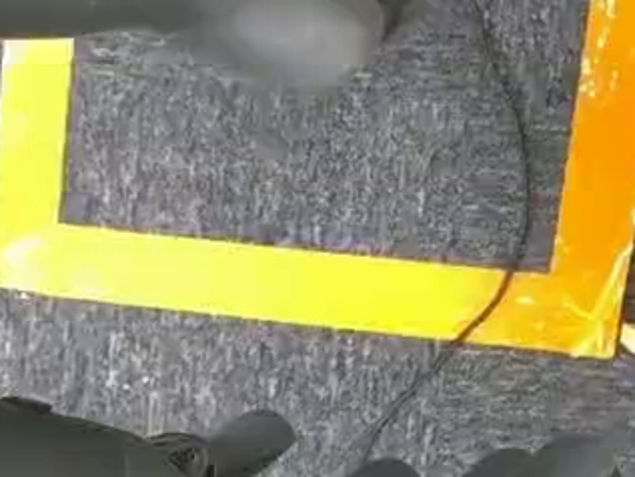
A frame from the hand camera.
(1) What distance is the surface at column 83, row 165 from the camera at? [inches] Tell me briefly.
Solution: The estimated depth of the surface at column 83, row 165 from the camera is 30.4 inches.
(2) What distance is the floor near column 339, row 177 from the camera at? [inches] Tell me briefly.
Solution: The estimated depth of the floor near column 339, row 177 from the camera is 28.7 inches.
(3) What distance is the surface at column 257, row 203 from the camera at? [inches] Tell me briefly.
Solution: The estimated depth of the surface at column 257, row 203 from the camera is 29.3 inches.
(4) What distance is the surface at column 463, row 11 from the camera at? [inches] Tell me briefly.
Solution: The estimated depth of the surface at column 463, row 11 from the camera is 27.8 inches.
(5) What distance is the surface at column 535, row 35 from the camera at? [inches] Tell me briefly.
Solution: The estimated depth of the surface at column 535, row 35 from the camera is 27.4 inches.
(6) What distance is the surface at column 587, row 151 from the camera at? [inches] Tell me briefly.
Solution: The estimated depth of the surface at column 587, row 151 from the camera is 27.2 inches.
